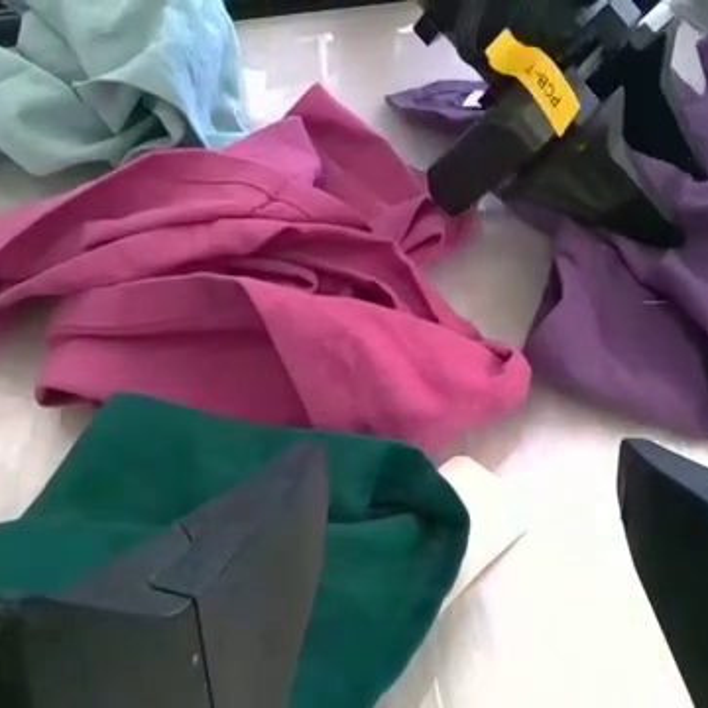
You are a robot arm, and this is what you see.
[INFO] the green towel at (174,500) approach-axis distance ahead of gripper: 0.064 meters
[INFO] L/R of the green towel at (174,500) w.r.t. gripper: Left
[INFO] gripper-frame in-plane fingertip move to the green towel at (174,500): Left 0.082 meters, down 0.049 meters
